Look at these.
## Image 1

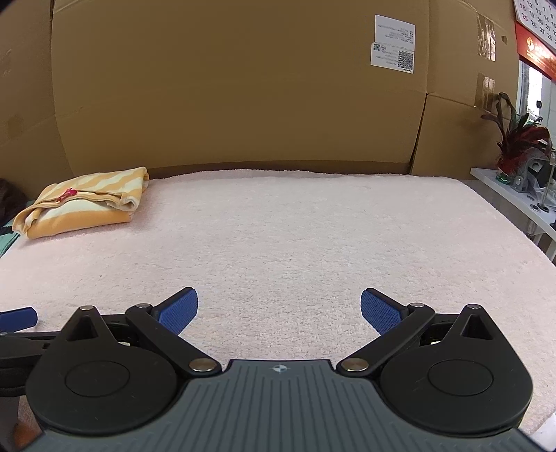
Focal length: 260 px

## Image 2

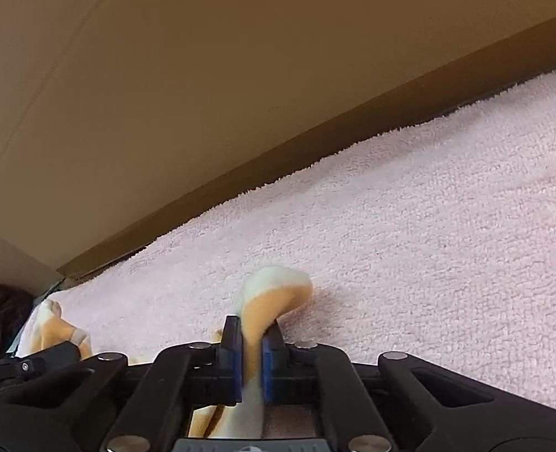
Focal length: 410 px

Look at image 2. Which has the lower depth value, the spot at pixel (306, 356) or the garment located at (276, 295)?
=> spot at pixel (306, 356)
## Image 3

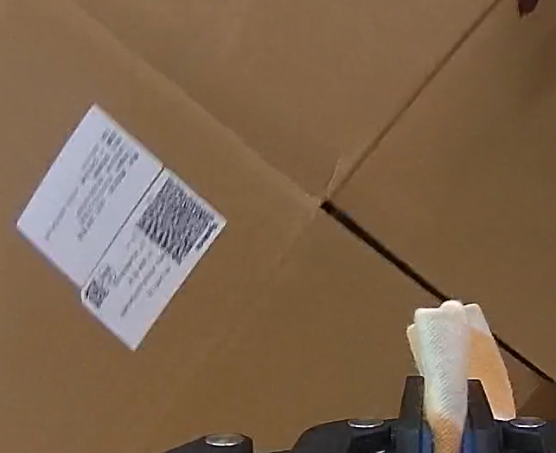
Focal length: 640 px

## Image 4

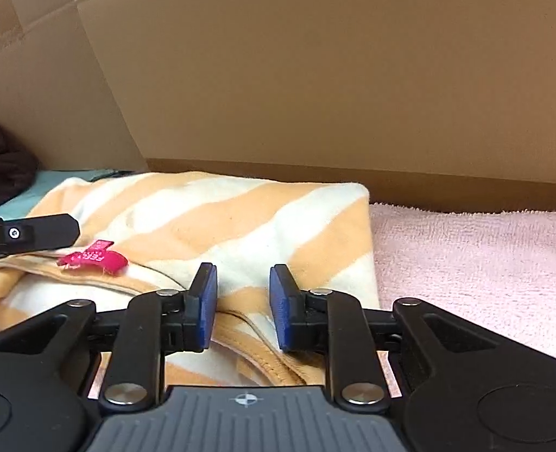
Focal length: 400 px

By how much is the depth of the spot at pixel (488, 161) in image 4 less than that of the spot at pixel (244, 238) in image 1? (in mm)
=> 88
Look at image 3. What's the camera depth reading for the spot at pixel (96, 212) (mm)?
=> 311
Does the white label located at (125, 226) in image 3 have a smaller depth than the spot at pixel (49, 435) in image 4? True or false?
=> False.
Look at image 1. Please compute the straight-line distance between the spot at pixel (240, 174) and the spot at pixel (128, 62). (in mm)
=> 253
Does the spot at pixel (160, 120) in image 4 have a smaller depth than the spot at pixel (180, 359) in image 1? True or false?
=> False.
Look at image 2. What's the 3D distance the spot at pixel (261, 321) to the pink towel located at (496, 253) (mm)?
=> 74
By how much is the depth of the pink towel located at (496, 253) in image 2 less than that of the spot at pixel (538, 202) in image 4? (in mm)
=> 42
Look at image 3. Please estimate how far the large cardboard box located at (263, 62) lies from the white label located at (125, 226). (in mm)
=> 102
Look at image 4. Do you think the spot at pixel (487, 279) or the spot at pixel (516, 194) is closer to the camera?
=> spot at pixel (487, 279)
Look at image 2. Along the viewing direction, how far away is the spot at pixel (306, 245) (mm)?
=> 181
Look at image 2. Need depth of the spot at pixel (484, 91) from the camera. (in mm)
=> 161
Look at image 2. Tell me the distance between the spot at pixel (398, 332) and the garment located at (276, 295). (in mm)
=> 40
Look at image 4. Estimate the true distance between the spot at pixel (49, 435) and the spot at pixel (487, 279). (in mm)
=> 141
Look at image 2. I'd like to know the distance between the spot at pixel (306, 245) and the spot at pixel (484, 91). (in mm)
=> 107
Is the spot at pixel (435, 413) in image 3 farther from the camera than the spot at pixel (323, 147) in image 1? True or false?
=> False.
